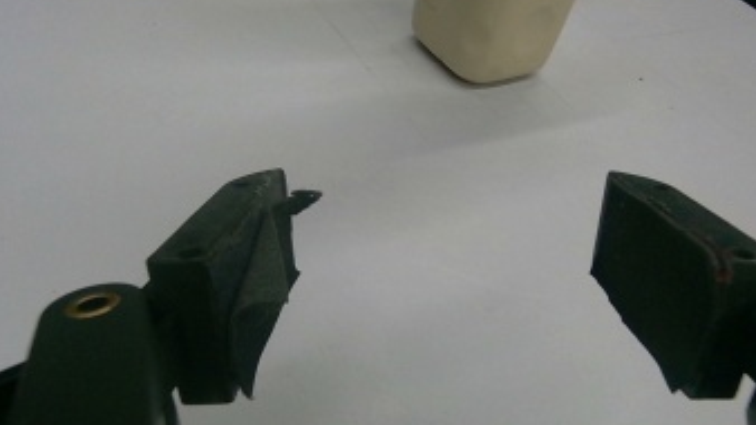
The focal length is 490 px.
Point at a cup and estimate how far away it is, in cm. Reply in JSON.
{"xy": [495, 19], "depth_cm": 28.0}
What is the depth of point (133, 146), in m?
0.223
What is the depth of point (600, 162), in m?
0.299
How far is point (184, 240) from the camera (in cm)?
7.7
